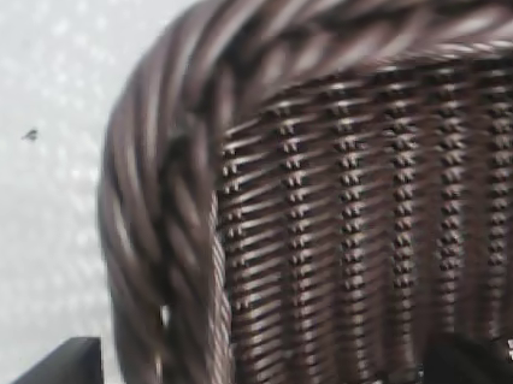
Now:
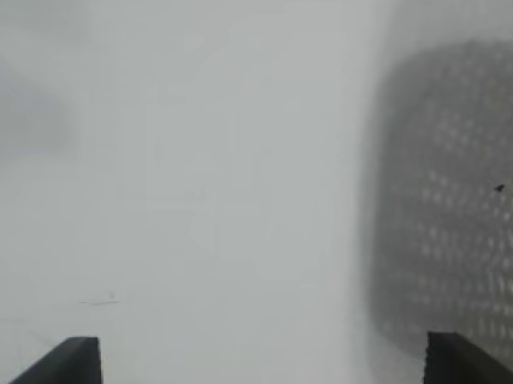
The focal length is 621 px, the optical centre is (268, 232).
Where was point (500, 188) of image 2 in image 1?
[35, 136]
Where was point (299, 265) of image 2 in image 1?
out of view
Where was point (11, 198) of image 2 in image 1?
out of view
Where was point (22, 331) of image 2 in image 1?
out of view
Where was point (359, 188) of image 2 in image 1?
out of view
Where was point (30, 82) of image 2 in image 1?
out of view
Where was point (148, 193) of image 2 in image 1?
out of view
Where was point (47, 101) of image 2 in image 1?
out of view
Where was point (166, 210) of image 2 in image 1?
out of view
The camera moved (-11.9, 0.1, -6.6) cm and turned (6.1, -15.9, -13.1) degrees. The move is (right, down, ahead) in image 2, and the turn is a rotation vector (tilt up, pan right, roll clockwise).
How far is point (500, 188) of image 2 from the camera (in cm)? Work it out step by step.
In image 1: (35, 136)
Lens distortion: small
Without the rotation = (35, 136) rotated by (-6.1, 15.9, 13.1) degrees = (236, 178)
Disparity in x = 236 - 500 = -264 px
Pixels from centre = 236 - 268 = -32 px
Depth = (focal length · move right - pixels from centre · move ahead) / disparity = (621 · (-11.9) - (-32) · (-6.6)) / (-264) = (-7389.9 - 211.2) / (-264) = -7601.1 / (-264) = 28.8 cm
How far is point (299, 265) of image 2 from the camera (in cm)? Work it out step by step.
In image 1: out of view, so can't triangulate
Depth ≈ 29.7 cm
